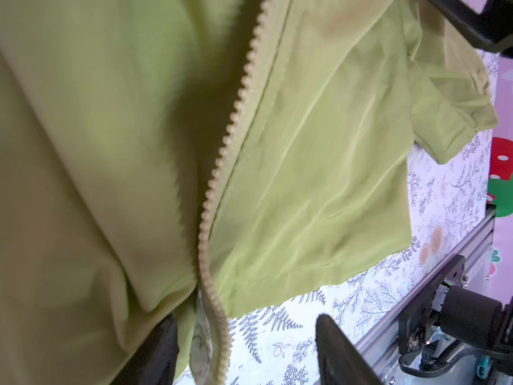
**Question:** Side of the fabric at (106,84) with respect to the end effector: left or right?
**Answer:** Left

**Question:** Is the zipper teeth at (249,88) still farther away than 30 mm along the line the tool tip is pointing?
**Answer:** No

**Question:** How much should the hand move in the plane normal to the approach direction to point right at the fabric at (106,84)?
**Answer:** Left by 44 mm / up by 79 mm

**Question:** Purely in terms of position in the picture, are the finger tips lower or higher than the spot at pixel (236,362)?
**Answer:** Higher

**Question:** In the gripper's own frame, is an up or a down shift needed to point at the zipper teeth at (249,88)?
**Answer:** Up

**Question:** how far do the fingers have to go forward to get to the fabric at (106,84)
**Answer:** Approx. 23 mm

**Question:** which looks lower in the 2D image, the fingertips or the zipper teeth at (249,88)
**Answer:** The fingertips

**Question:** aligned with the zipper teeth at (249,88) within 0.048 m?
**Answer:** No

